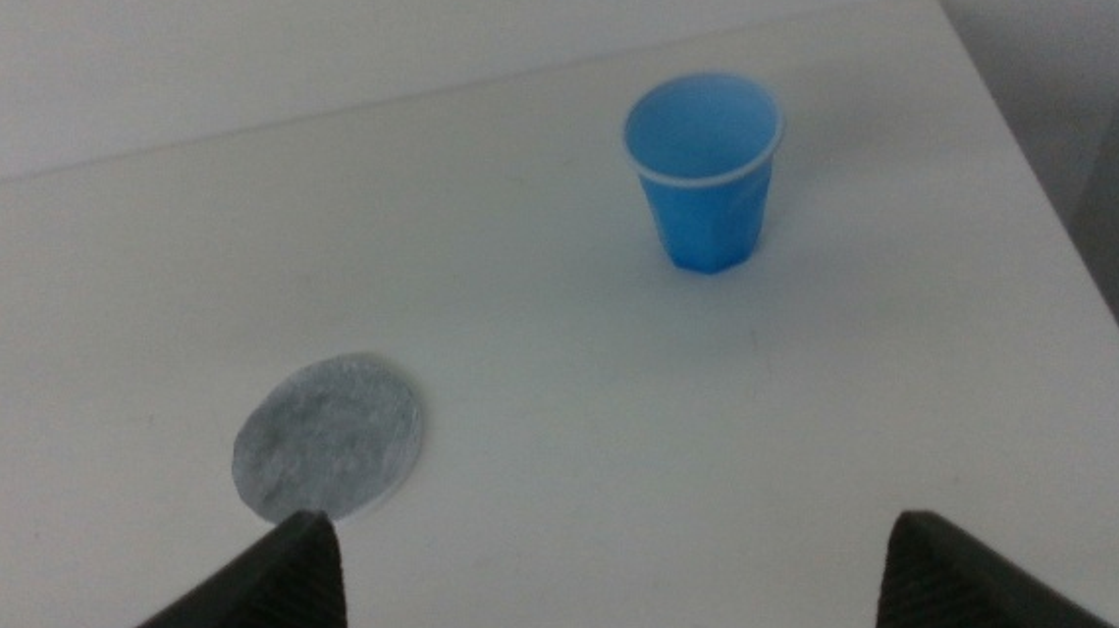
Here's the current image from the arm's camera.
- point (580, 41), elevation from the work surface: 1.6 centimeters
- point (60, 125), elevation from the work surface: 3.9 centimeters
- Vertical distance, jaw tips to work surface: 22.4 centimeters
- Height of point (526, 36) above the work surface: 2.7 centimeters
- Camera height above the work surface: 33.8 centimeters
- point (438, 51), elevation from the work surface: 3.1 centimeters
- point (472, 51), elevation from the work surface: 2.6 centimeters
